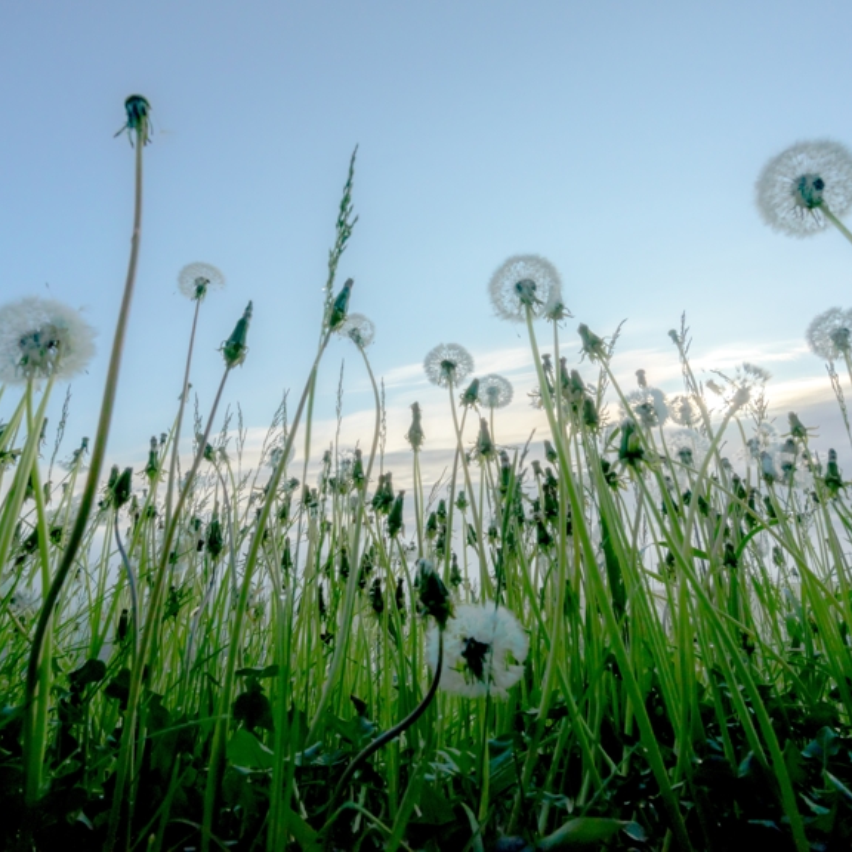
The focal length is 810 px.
Distance of the leaf at x=586, y=833 from the lens? Report lengths in inches. Tell me briefly. Answer: I'd estimate 10.2 inches.
Tell me how far into the scene the white dandelion puff at x=34, y=340 sits, measured from the camera. Report lengths in inches. Tell me briefly. Answer: The camera is 12.6 inches from the white dandelion puff at x=34, y=340.
distance camera the surface at x=479, y=676
Report lengths in inches. Tell me briefly. Answer: Looks like 13.6 inches.
Please estimate how far the white dandelion puff at x=34, y=340 lies from the leaf at x=586, y=833. Report lengths in inches. Tell me briefly. Answer: About 10.6 inches, straight-line.
